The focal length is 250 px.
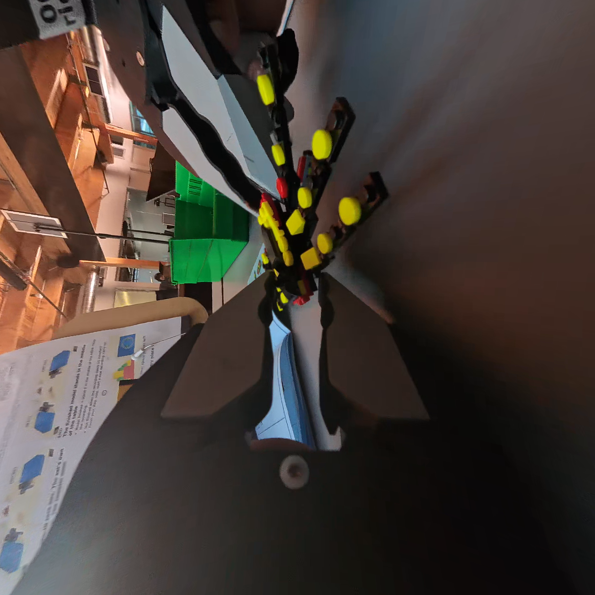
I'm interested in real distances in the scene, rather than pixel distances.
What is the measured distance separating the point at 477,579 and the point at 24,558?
0.461 metres

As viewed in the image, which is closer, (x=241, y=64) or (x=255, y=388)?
(x=255, y=388)

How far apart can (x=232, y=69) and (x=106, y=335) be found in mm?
398

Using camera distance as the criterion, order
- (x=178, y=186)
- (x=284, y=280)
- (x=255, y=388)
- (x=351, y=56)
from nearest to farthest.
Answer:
(x=255, y=388)
(x=284, y=280)
(x=351, y=56)
(x=178, y=186)

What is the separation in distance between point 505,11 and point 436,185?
0.052 m

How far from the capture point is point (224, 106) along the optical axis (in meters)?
0.122

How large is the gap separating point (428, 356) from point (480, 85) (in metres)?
0.099

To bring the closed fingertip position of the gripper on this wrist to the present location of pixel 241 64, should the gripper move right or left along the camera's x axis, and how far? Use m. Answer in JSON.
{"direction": "left", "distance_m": 0.031}

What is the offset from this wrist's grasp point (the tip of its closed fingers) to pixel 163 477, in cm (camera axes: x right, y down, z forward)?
(-2.6, 5.0, -10.3)

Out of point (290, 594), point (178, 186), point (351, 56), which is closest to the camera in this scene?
point (290, 594)

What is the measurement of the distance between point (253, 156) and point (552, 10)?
11.2cm

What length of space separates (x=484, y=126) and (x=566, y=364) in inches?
3.07

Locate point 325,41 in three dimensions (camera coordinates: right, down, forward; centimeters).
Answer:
(2.0, -18.6, 18.2)

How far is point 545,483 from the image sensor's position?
0.222ft

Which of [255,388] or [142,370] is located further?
[142,370]

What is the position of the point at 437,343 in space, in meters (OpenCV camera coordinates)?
(0.054, 0.018, 0.097)

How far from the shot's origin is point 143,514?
0.145ft

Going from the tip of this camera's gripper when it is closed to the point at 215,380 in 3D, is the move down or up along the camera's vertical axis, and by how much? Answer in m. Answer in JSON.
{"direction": "down", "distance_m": 0.039}

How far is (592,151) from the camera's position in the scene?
0.204 ft

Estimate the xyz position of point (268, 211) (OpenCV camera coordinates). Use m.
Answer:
(-0.016, -0.046, 0.134)

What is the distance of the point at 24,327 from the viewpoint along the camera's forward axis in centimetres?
455.3

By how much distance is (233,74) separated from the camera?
11.9 centimetres

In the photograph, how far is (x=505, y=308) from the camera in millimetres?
77

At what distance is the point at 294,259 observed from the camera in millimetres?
130

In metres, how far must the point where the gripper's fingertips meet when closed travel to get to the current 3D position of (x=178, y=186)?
0.519

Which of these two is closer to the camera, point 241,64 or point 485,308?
point 485,308

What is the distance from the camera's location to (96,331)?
1.247ft
